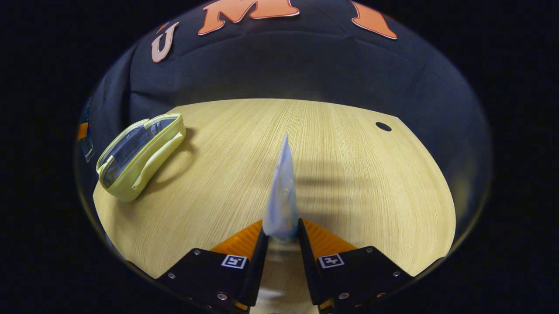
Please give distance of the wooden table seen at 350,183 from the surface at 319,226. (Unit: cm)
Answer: Roughly 11.6 centimetres.
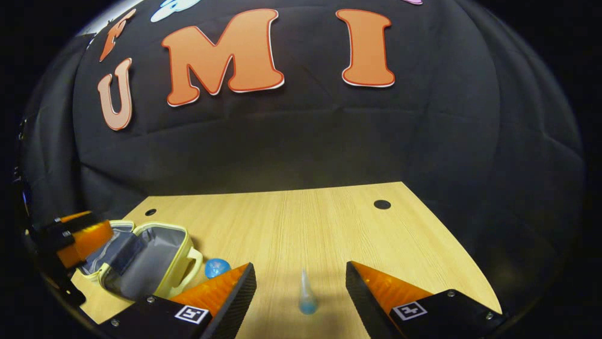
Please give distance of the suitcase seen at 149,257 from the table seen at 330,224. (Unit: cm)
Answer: Roughly 52.0 centimetres.
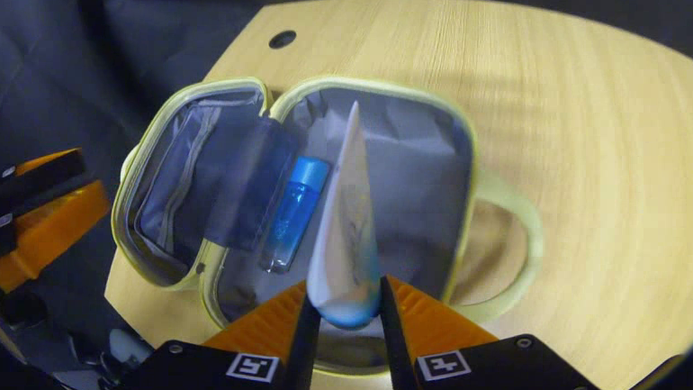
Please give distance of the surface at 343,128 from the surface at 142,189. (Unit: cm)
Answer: Roughly 32.3 centimetres.
